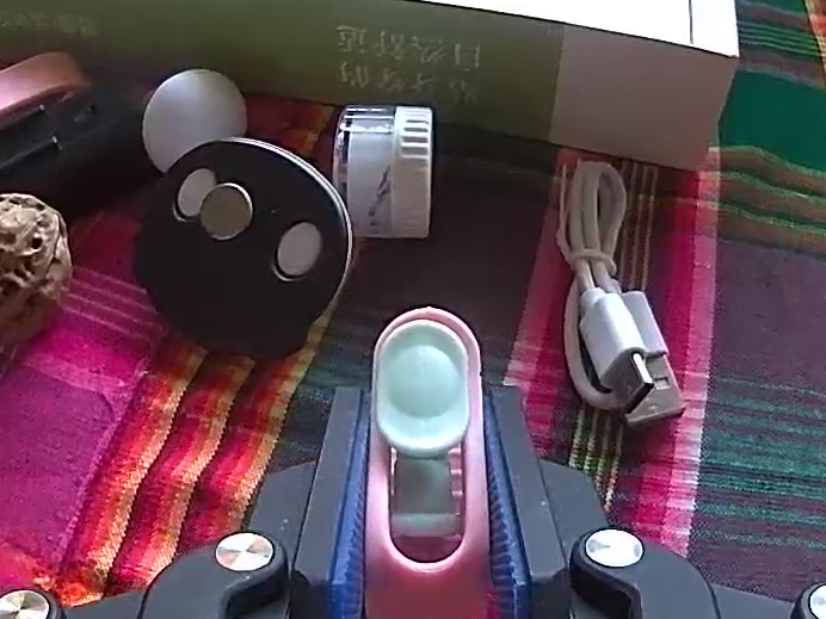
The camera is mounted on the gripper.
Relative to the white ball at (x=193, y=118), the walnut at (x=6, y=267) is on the left in the image.
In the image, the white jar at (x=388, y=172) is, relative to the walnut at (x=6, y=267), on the right.
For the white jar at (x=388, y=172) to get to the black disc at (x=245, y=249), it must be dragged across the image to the left.
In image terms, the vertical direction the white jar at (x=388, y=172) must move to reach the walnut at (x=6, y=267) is down.
